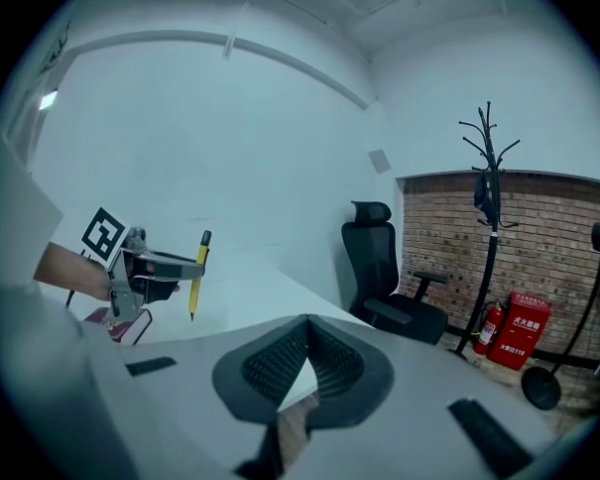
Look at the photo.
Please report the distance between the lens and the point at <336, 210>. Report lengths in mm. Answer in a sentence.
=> The point at <336, 210> appears at a camera distance of 1049 mm.
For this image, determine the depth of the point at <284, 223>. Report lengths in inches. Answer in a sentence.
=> In camera coordinates, the point at <284, 223> has a depth of 33.0 in.
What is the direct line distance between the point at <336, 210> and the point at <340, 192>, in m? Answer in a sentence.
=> The 3D distance between the point at <336, 210> and the point at <340, 192> comes to 0.141 m.
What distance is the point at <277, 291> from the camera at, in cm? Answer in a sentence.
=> The z-distance from the camera to the point at <277, 291> is 59.1 cm.
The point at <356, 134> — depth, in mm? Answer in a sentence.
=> The point at <356, 134> has a depth from the camera of 1110 mm.
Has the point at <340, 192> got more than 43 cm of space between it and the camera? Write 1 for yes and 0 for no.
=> 1
